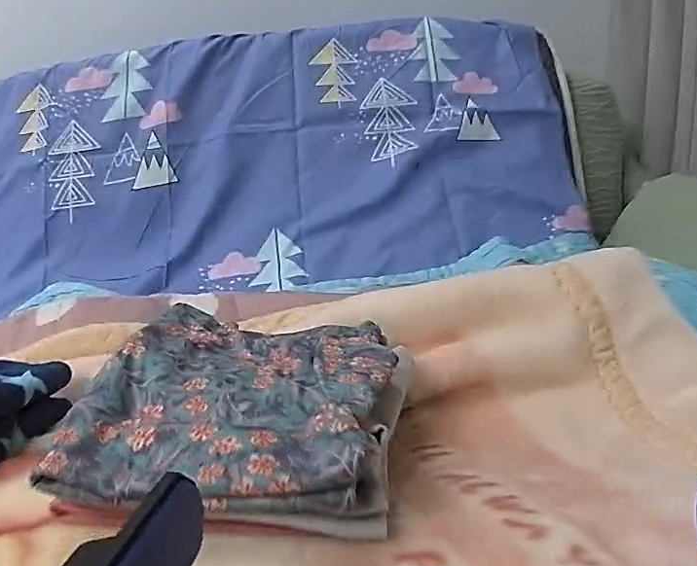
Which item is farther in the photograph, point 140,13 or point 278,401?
point 140,13

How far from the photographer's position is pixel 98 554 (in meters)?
0.08

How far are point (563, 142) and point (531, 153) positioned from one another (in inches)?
3.20

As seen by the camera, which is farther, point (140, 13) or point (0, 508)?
point (140, 13)

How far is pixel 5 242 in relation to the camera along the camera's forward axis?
0.99m

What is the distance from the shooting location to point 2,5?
42.35 inches

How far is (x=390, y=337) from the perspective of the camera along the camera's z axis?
0.61m

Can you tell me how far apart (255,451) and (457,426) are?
23.7 centimetres

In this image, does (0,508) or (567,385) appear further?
(567,385)

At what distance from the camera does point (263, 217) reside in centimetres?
104.6

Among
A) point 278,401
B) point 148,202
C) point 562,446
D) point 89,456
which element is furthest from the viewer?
point 148,202

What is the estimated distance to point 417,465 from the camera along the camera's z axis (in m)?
0.45

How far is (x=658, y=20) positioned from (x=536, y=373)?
1.03 m

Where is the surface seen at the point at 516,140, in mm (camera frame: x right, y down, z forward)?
(312, -274, 1083)

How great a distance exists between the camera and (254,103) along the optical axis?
1070 millimetres

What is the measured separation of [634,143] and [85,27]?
1.29m

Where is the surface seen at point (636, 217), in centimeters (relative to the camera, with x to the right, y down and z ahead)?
(54.0, -13.0, 103.5)

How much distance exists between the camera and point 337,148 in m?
1.07

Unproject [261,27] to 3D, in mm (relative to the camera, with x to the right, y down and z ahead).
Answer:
(-203, -542, 1194)

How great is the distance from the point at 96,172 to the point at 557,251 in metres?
0.84

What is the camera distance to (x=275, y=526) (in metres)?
0.35

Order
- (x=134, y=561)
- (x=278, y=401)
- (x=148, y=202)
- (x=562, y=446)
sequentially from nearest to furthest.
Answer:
(x=134, y=561) < (x=278, y=401) < (x=562, y=446) < (x=148, y=202)

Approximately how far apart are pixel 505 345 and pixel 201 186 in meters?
0.66
